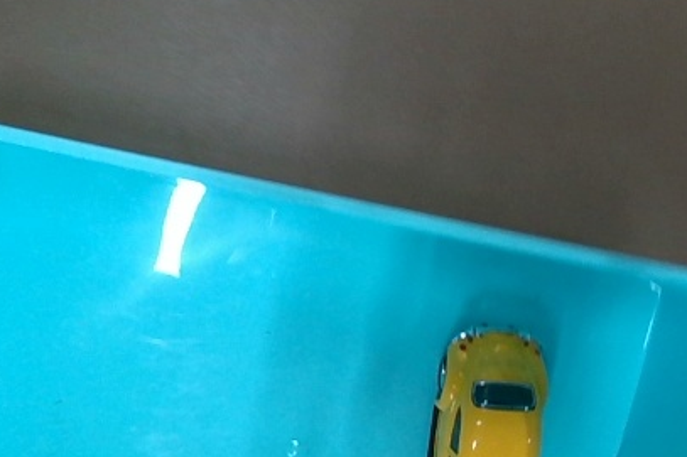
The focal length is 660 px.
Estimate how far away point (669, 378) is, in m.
0.286
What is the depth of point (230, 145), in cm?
25.9
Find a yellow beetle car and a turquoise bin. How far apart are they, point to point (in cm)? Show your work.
Yellow beetle car: pixel (493, 373), depth ≈ 25.9 cm
Turquoise bin: pixel (122, 334), depth ≈ 26.6 cm
Gap in the image plane ≈ 15.1 cm
Depth gap = 26.6 - 25.9 = 0.7 cm
Total distance = √(gap in the image plane² + depth gap²) = √(15.1² + 0.7²) = 15.1 cm
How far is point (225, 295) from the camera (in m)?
0.269
